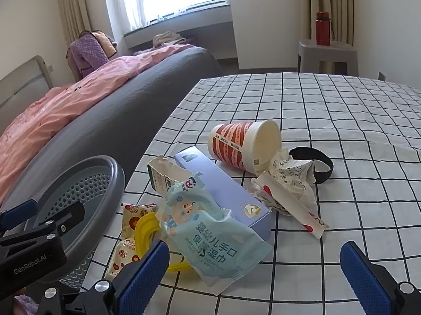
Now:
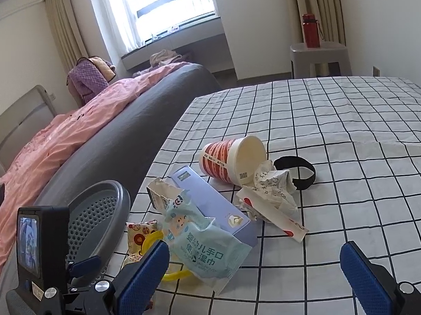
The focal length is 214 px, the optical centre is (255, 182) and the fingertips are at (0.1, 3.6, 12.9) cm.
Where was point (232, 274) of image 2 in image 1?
[242, 274]
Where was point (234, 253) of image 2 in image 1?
[251, 252]
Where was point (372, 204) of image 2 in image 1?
[387, 205]
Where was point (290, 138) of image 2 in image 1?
[303, 129]
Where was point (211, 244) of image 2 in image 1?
[226, 239]
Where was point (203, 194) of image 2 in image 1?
[214, 178]
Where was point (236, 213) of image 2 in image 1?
[254, 202]
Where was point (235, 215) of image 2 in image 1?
[252, 204]
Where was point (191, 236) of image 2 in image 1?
[203, 226]
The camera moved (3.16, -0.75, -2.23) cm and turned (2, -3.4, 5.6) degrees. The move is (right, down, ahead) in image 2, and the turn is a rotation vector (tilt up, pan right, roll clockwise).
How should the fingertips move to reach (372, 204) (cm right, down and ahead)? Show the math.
In image 1: (387, 205)
Lens distortion: too large to triangulate
Depth ≈ 23.3 cm
Right of the camera ≈ 14.4 cm
Down from the camera ≈ 2.6 cm
From the fingertips = (right, down, depth) − fingertips = (14.4, 2.6, 23.3) − (0.1, 3.6, 12.9) = (14.3, -1.0, 10.4) cm
If I closed now, would that point be between the fingertips? no
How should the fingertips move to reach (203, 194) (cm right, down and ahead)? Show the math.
In image 1: (214, 178)
Lens distortion: small
Without the rotation = (214, 178) rotated by (-2, 3.4, -5.6) degrees = (227, 189)
Shift in x = 227 − 203 = 24 px
Pixels from centre = 227 − 255 = -28 px
Depth = (focal length × move right − pixels from centre × move ahead) ÷ shift = (214 × 3.16 − (-28) × (-2.23)) ÷ 24 = (676.24 − 62.44) ÷ 24 = 613.8 ÷ 24 = 25.6 cm
Right of the camera = (x − centre x) × depth ÷ focal length = (203 − 255) × 25.6 ÷ 214 = -6.2 cm
Down from the camera = (y − centre y) × depth ÷ focal length = (194 − 182) × 25.6 ÷ 214 = 1.4 cm
From the fingertips = (right, down, depth) − fingertips = (-6.2, 1.4, 25.6) − (0.1, 3.6, 12.9) = (-6.3, -2.2, 12.7) cm
If I closed now, would that point be between the fingertips? no
